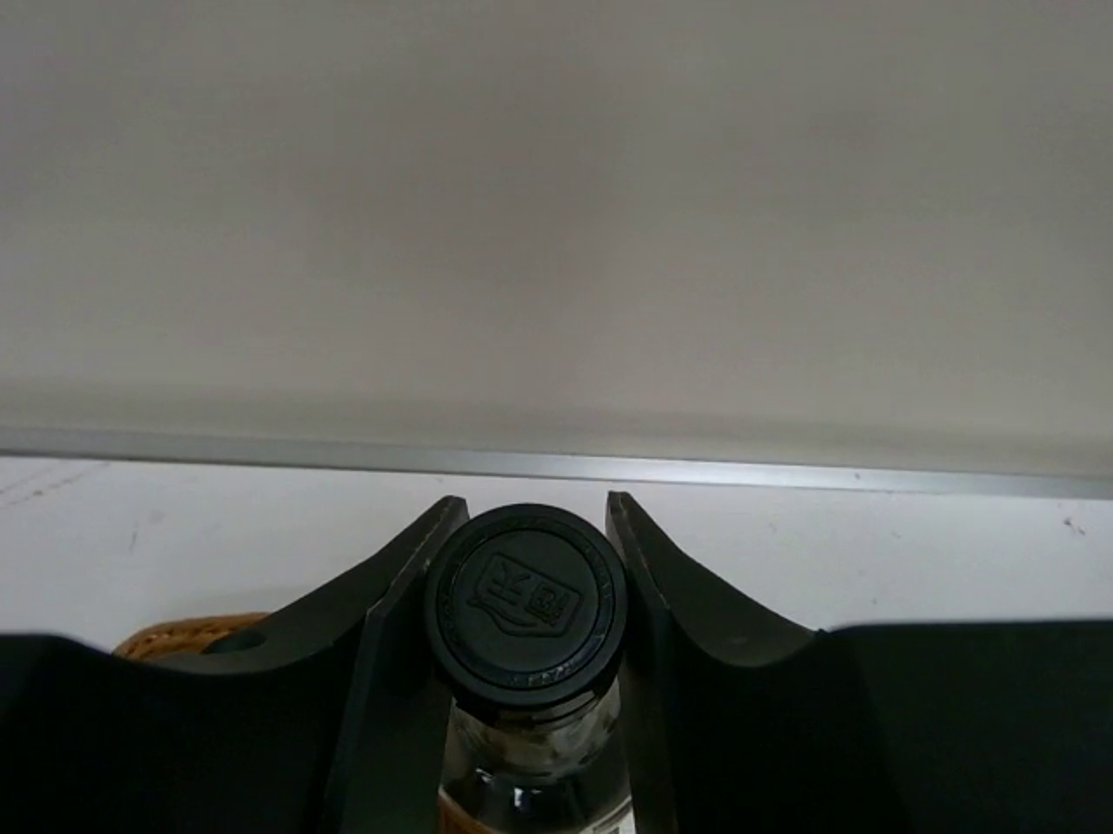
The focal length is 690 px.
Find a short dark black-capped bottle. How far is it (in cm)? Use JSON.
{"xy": [527, 582], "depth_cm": 10.3}
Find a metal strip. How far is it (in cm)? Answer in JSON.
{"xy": [18, 442], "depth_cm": 55.0}
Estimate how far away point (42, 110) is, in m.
0.32
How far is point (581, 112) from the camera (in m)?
0.31
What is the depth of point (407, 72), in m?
0.29
